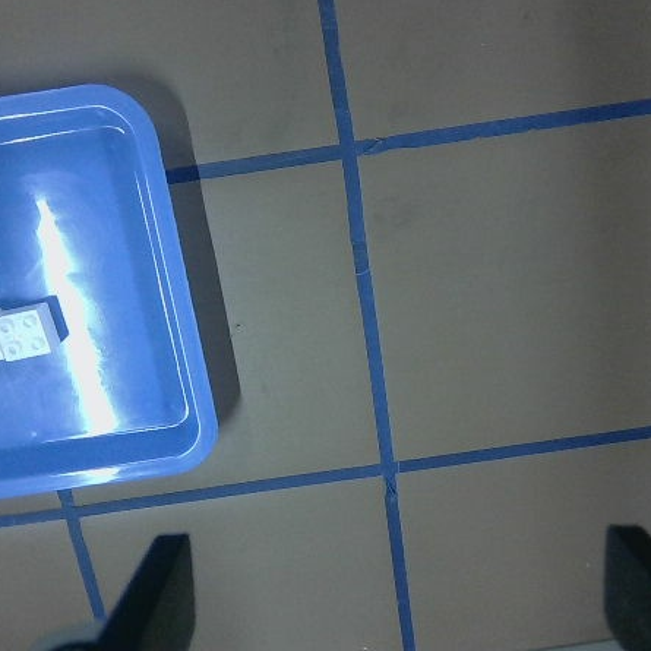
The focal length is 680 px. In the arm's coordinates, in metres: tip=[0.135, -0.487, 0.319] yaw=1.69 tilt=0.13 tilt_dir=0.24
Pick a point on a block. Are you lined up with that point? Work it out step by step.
Block: at (27, 332)
Going straight down, the gripper lands at: (355, 283)
Error right in the picture ≈ -0.222 m
Error up in the picture ≈ -0.025 m
Picture right, in the arm's axes = (cos(yaw), sin(yaw)) = (cos(1.69), sin(1.69)) = (-0.119, 0.993)
Picture up, in the arm's axes = (-sin(yaw), cos(yaw)) = (-0.993, -0.119)
Move = error right * picture right + error up * picture up = -0.222 * (-0.119, 0.993) + (-0.025) * (-0.993, -0.119) = (0.051, -0.217) m
Target = tip + move = (0.135, -0.487) + (0.051, -0.217) = (0.186, -0.704) m
Length of the move = sqrt(0.051^2 + (-0.217)^2) = 0.223 m
Lined up (within 0.02 m)? 0.223 >= 0.02, so no
